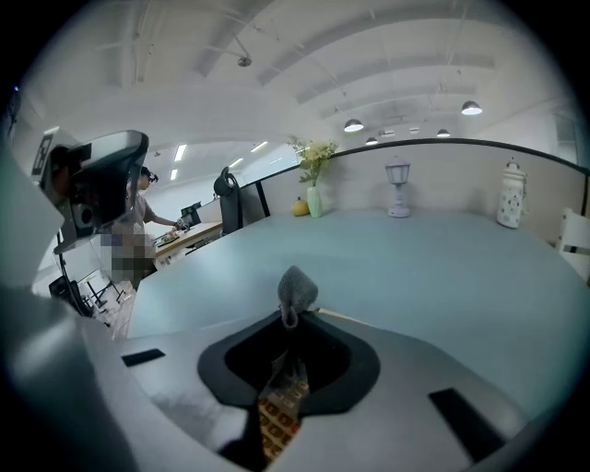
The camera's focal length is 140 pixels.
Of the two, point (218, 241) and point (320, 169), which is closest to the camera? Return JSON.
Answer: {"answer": "point (320, 169)"}
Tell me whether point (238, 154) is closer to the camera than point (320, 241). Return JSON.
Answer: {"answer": false}
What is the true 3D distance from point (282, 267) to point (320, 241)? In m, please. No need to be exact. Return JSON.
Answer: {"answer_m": 0.13}
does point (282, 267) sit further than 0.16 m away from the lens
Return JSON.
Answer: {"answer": true}
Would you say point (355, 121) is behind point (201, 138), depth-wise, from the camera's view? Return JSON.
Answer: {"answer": true}
